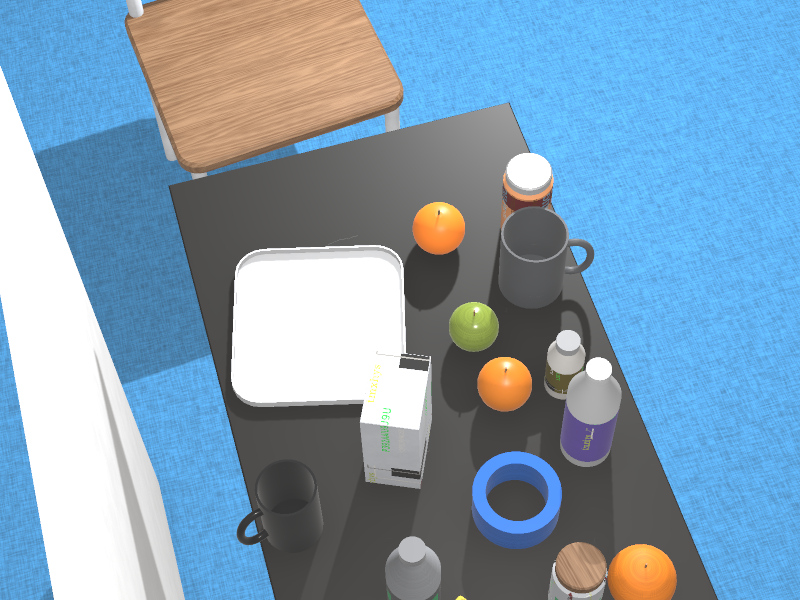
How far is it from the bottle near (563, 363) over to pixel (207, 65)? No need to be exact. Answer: roughly 1.2m
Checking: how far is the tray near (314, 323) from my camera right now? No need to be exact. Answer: roughly 2.0m
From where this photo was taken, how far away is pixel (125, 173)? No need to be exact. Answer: roughly 3.3m
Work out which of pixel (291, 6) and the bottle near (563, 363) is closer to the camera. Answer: the bottle near (563, 363)
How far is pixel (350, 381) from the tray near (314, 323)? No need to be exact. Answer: roughly 0.1m
